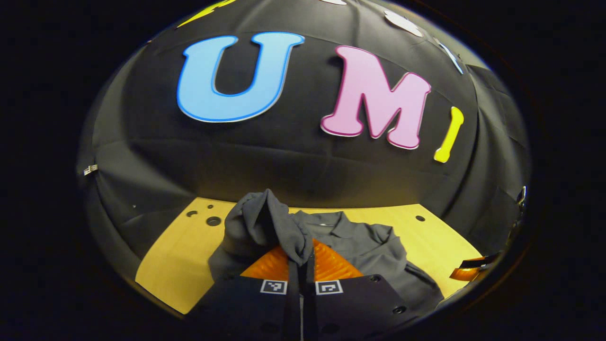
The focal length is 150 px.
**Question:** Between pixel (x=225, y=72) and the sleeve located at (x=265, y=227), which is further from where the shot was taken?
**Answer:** Pixel (x=225, y=72)

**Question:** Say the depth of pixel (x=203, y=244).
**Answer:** 0.307 metres

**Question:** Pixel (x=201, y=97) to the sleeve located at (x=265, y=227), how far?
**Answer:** 0.378 metres

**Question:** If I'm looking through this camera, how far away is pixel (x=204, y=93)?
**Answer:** 0.266 metres

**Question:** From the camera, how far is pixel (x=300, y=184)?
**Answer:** 0.473 metres

